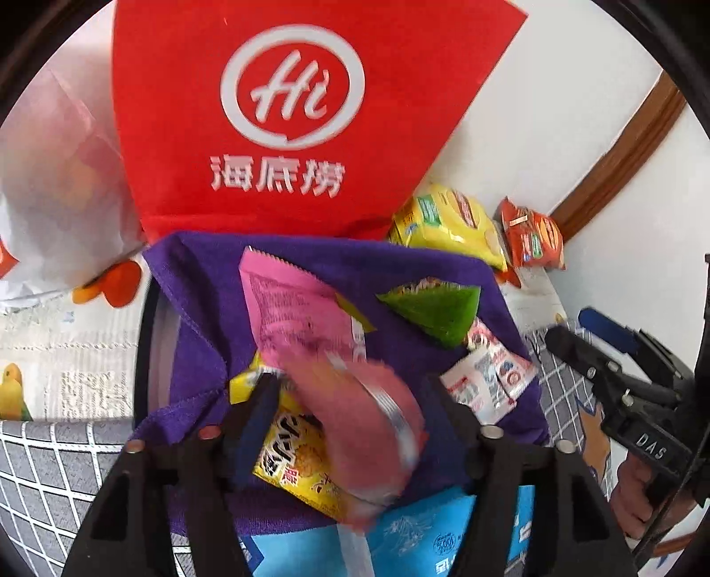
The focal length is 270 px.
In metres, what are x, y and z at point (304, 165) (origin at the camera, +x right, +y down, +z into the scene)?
(-0.031, -0.099, 0.168)

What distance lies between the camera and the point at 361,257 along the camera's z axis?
9.53 inches

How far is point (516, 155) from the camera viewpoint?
1.016ft

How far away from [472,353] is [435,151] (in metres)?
0.176

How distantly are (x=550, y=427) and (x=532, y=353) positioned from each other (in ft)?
0.326

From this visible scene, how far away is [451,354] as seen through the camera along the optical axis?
0.799 feet

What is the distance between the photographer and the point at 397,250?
250 millimetres

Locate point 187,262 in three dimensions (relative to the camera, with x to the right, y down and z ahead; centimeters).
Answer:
(-12.3, -3.6, 18.0)

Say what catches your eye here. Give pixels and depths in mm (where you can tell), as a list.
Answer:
- yellow packet (293, 462): 124 mm
- blurred pink packet (355, 400)
- purple cloth (400, 275): 264 mm

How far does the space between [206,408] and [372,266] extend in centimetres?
18.4

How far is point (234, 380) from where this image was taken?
0.485 feet

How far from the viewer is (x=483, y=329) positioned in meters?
0.243

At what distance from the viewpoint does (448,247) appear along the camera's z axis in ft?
0.938

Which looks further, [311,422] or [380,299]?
[380,299]

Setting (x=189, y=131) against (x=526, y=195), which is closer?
(x=189, y=131)

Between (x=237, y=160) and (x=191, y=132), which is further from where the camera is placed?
(x=237, y=160)

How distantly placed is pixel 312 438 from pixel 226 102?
0.195 meters

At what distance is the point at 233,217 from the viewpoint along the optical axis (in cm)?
19.3
